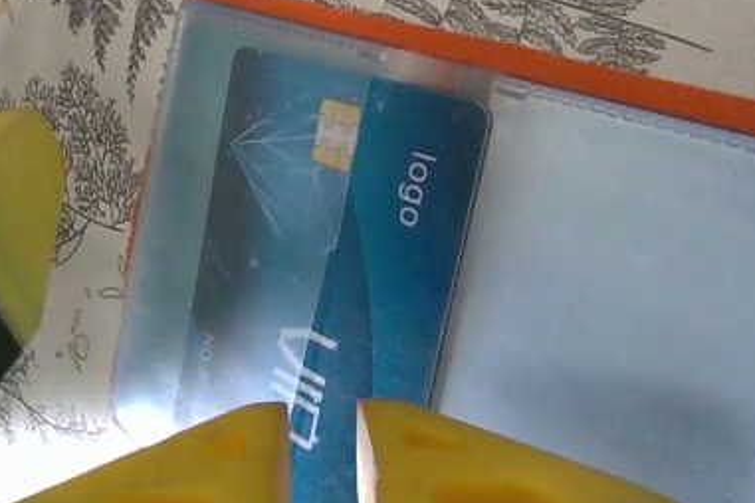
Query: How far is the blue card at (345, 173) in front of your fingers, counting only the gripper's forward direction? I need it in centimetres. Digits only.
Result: 5
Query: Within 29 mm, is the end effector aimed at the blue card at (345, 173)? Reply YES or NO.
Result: YES
